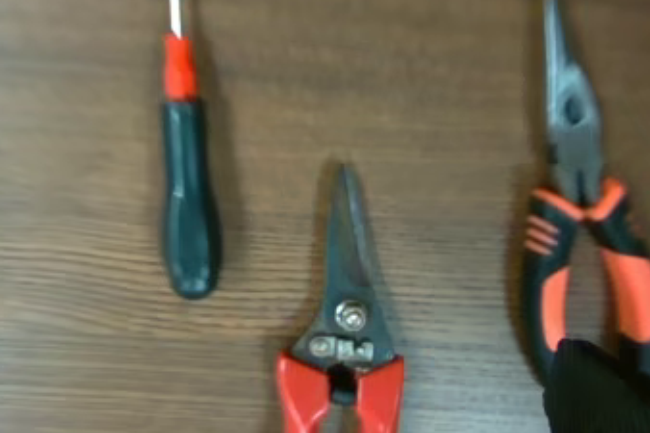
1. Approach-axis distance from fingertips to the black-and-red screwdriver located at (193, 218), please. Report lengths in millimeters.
Roughly 125 mm
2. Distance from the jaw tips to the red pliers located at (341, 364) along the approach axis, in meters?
Roughly 0.117 m
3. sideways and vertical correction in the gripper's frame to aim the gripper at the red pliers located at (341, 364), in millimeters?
Right 38 mm / down 114 mm
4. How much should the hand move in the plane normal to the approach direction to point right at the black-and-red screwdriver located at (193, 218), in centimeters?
Left 1.9 cm / down 5.1 cm
